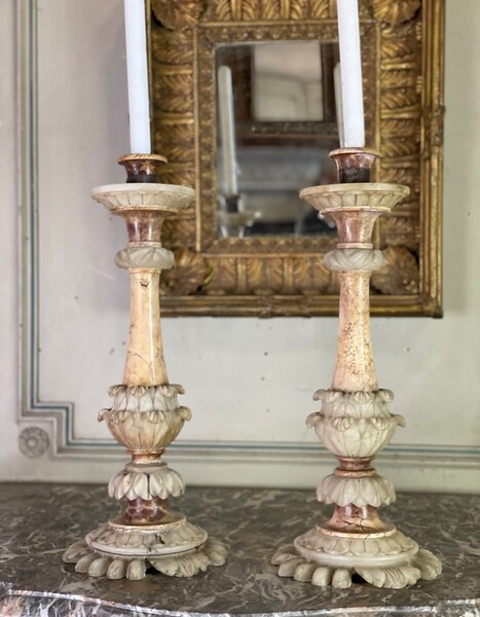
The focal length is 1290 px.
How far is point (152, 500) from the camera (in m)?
1.352
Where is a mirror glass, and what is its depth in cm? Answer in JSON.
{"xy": [274, 136], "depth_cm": 165.8}
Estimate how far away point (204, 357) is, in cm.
170.5
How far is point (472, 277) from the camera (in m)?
1.671
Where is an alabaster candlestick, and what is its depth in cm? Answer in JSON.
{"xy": [356, 408], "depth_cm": 130.2}
